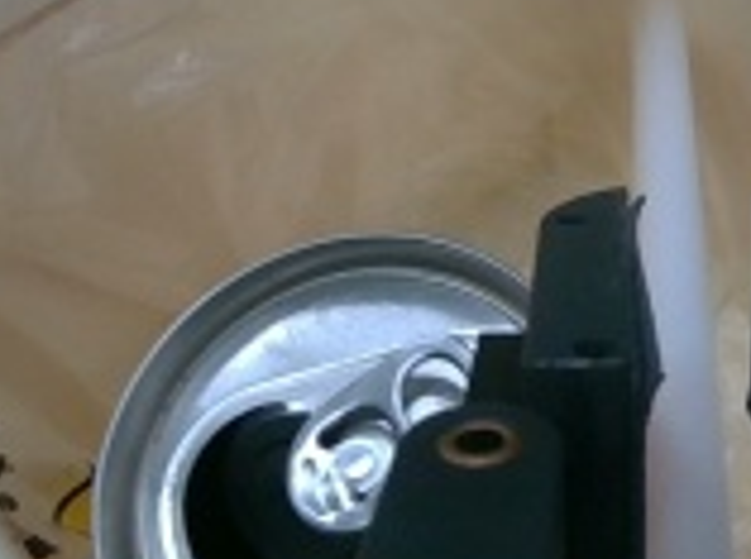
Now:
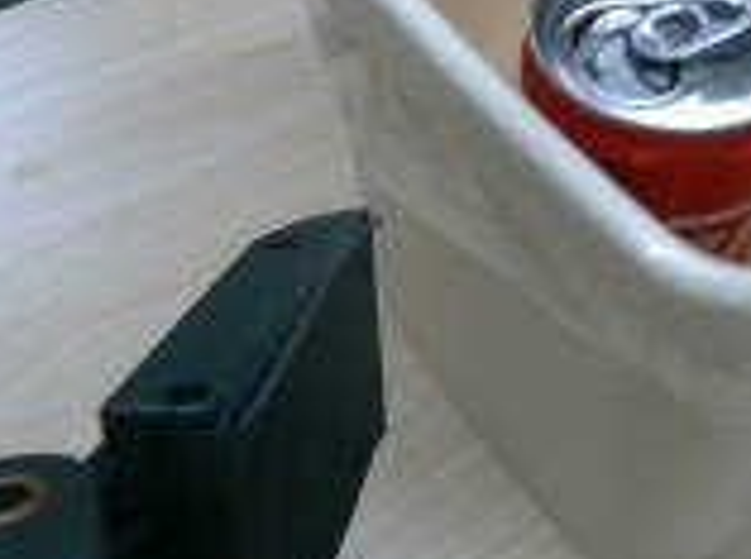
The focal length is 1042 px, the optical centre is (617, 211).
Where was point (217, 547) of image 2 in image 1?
on the gripper
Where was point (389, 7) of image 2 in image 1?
out of view
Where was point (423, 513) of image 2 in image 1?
out of view
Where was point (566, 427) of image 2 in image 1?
out of view
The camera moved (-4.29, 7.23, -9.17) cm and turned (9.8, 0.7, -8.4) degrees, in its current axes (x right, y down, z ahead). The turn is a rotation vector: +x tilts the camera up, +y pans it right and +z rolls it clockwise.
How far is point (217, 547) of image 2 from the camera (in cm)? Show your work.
In image 1: it moves with the camera, so can't triangulate
Depth ≈ 6.9 cm
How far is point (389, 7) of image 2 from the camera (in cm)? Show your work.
In image 1: out of view, so can't triangulate
Depth ≈ 19.3 cm
